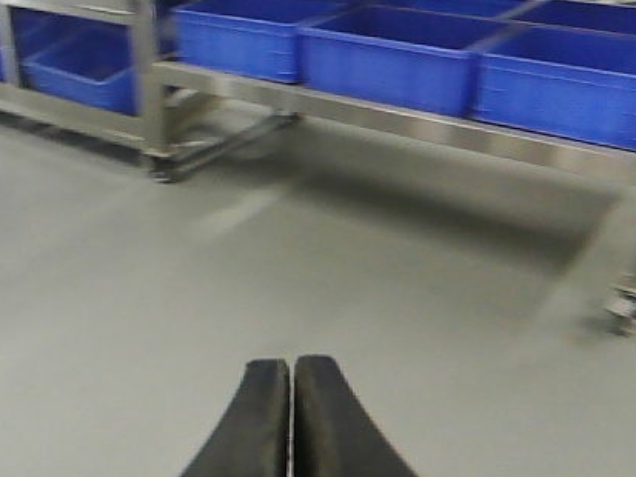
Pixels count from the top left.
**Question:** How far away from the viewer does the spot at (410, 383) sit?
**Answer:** around 61.7 in

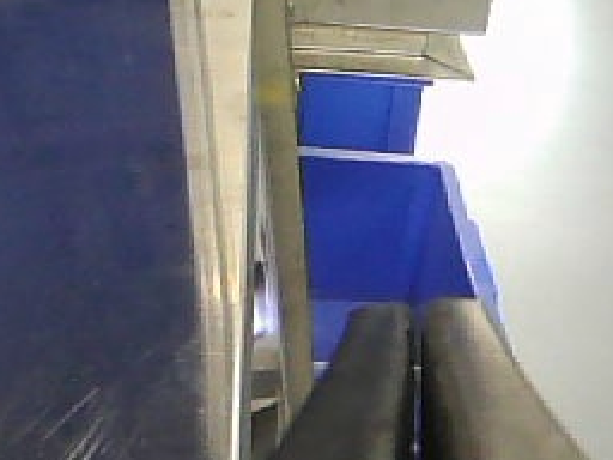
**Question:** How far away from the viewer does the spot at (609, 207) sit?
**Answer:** around 72.3 in

